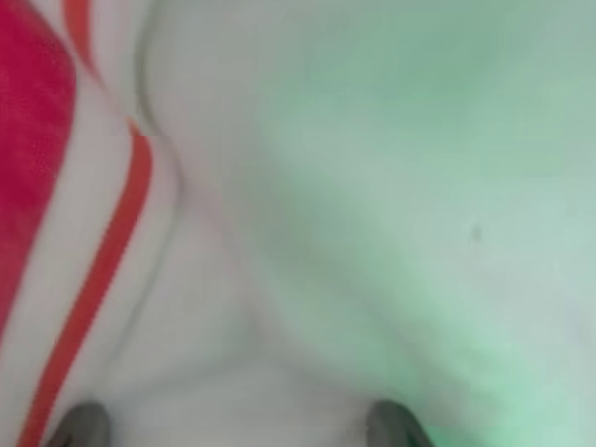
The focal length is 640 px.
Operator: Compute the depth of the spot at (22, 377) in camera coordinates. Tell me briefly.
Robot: Along the camera's viewing axis, the spot at (22, 377) is 9 cm out.
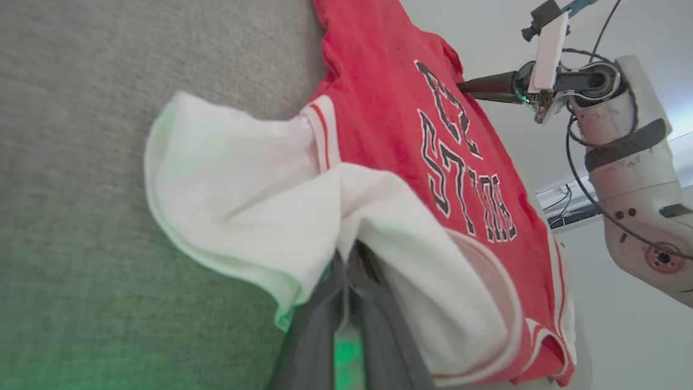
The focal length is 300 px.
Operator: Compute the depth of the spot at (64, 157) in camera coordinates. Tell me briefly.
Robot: Along the camera's viewing axis, the spot at (64, 157) is 7 cm out.
